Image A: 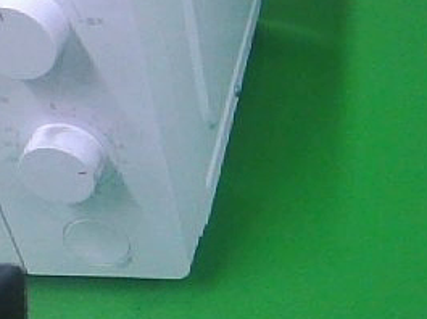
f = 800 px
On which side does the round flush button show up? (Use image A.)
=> Left
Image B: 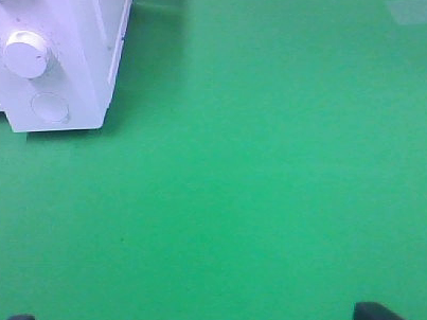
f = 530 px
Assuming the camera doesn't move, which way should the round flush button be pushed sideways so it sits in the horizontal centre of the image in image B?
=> Right
